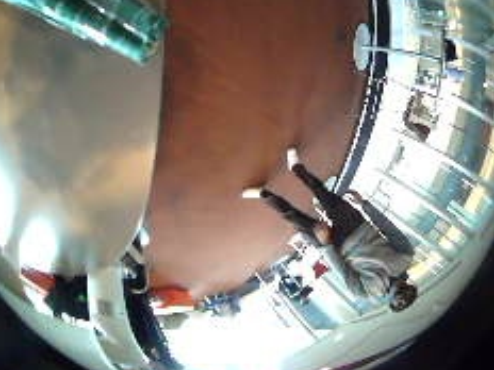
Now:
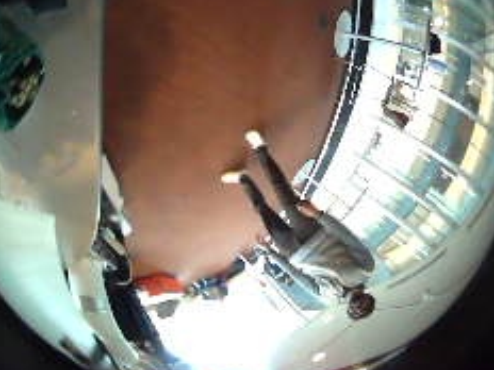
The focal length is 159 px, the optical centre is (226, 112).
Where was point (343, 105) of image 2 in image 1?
[365, 120]
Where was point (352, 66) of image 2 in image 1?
[372, 80]
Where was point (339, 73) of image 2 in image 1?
[360, 87]
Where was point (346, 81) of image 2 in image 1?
[367, 95]
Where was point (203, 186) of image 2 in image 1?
[223, 201]
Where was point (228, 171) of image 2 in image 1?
[249, 187]
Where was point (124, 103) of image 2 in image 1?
hidden
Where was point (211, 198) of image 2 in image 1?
[230, 214]
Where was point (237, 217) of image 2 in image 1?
[255, 235]
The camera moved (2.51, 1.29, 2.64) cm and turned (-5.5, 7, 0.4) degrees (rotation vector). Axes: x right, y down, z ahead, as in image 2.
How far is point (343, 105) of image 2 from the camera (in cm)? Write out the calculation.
Same point in image 1: (365, 120)
Lens distortion: too large to triangulate
Estimated depth ≈ 220.5 cm
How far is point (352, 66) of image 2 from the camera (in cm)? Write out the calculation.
Same point in image 1: (372, 80)
Lens distortion: too large to triangulate
Estimated depth ≈ 195.6 cm
